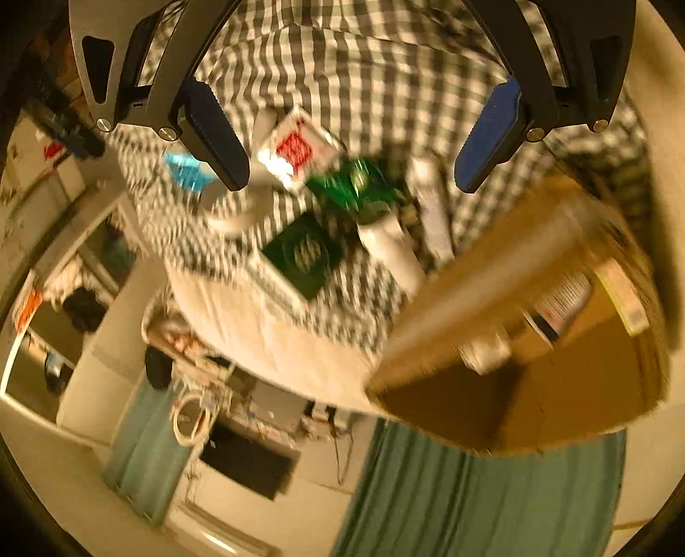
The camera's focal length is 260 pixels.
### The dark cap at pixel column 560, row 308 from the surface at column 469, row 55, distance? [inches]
about 9.0 in

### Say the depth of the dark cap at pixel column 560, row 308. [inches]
about 7.5 in

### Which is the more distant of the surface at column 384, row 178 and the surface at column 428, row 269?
the surface at column 428, row 269

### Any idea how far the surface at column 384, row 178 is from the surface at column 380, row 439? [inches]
about 86.9 in

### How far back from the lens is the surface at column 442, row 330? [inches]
about 6.8 in

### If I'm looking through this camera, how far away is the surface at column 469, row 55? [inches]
about 4.9 in

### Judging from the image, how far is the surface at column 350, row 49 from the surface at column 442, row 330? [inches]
about 8.6 in

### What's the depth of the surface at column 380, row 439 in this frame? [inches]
about 71.5 in

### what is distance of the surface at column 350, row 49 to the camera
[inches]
about 5.9 in

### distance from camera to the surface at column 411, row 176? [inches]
about 8.7 in

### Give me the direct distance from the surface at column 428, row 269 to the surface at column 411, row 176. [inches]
about 4.4 in

